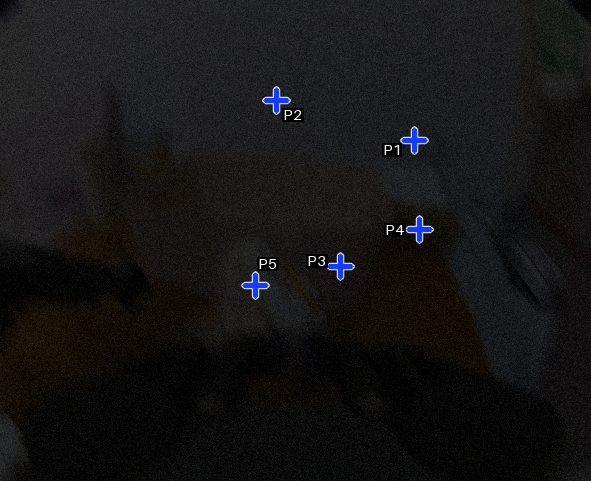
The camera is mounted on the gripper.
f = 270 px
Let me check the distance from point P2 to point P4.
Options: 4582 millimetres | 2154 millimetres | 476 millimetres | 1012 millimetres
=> 476 millimetres
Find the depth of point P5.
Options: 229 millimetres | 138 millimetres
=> 138 millimetres
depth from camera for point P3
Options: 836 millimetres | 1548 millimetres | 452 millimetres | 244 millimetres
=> 244 millimetres
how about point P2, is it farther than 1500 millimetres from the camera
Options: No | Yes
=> No
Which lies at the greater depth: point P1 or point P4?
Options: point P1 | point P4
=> point P1
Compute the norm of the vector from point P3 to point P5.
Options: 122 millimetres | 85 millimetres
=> 122 millimetres
